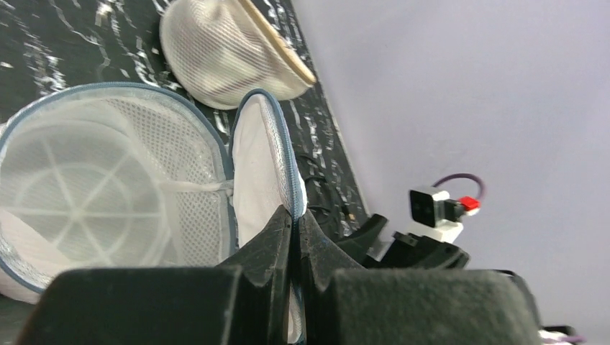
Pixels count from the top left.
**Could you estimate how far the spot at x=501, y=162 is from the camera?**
0.614 m.

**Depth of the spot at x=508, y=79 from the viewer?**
0.579 m.

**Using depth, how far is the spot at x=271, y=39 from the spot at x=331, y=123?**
0.362 m.

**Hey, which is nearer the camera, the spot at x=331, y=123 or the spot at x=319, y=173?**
The spot at x=319, y=173.

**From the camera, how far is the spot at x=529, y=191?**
0.601 m.

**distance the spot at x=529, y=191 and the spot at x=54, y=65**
0.763 m.

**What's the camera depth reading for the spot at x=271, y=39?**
0.366 m.

